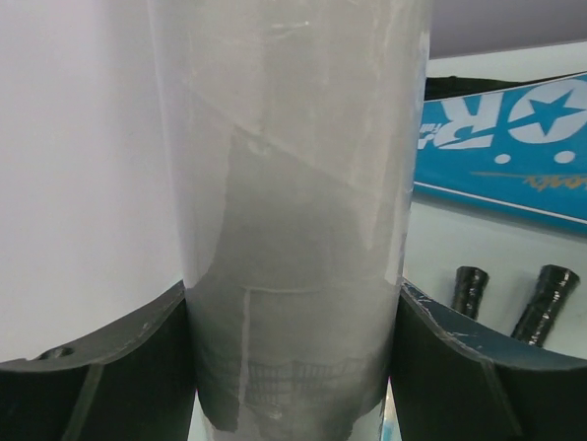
(1) What's the depth of point x=402, y=97 in this frame (centimeters)? Leave out the unit.
Solution: 8
(2) checking depth order, point x=164, y=271 or point x=471, y=214 nearer the camera?
Solution: point x=471, y=214
(3) depth from camera for point x=105, y=150
In centimeters, please. Leave out the unit.
Solution: 58
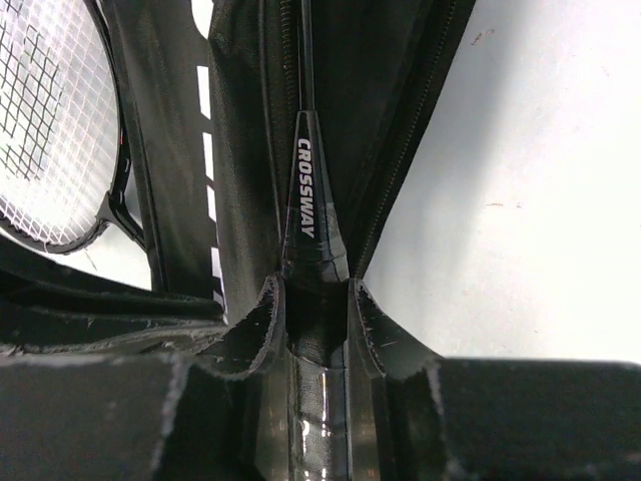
(4) What's the depth of point x=124, y=269 in this frame (centimeters)? Leave out the unit.
Solution: 26
(5) checking depth order, point x=416, y=324 or point x=619, y=22 nearer the camera?
Solution: point x=619, y=22
(6) depth from camera for point x=339, y=159
In centimeters, please. Leave out the unit.
Solution: 14
